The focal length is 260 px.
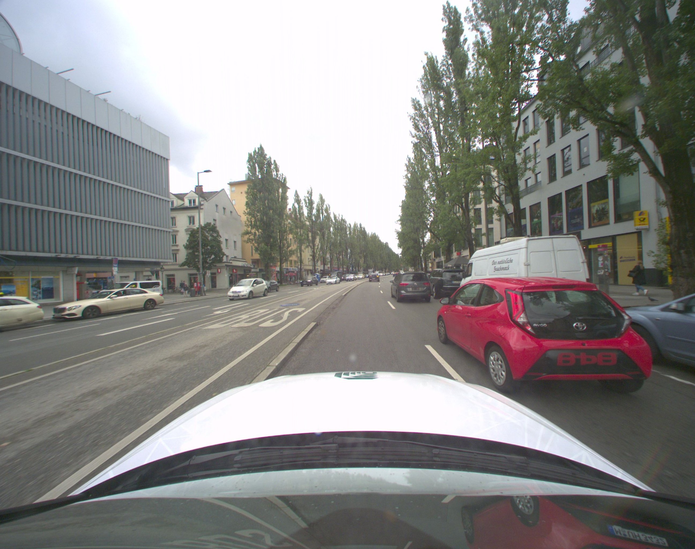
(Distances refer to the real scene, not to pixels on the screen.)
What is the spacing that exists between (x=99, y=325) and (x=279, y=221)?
42613 mm

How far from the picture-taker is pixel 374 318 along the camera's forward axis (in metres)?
8.90

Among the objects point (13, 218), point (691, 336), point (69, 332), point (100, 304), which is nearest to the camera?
point (691, 336)

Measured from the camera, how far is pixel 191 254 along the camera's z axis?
41.0 meters

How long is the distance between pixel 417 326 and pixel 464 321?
3.09 meters

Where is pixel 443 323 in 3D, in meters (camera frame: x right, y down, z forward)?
(1.99, 1.09, 5.71)

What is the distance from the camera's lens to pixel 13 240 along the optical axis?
20.9m

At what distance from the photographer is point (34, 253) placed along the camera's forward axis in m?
21.6

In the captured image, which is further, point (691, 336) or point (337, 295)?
point (337, 295)

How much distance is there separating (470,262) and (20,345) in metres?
15.4

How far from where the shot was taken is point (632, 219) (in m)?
16.9

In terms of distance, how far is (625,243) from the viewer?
17.5 metres

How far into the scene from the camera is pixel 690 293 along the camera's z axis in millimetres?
3715

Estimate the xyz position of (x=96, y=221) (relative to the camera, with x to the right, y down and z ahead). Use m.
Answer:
(-25.61, -5.06, 26.07)

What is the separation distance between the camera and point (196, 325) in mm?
8231

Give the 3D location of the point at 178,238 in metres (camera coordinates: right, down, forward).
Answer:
(-31.41, -6.08, 46.91)

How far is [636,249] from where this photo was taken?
16.8 meters

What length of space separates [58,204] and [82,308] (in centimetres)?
1805

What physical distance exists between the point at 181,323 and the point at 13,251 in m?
24.4

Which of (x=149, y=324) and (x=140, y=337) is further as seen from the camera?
(x=149, y=324)

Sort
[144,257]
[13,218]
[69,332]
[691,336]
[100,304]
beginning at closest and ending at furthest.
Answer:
1. [691,336]
2. [69,332]
3. [100,304]
4. [13,218]
5. [144,257]

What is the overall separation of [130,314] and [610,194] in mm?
31475

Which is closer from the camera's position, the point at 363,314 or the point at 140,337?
the point at 140,337
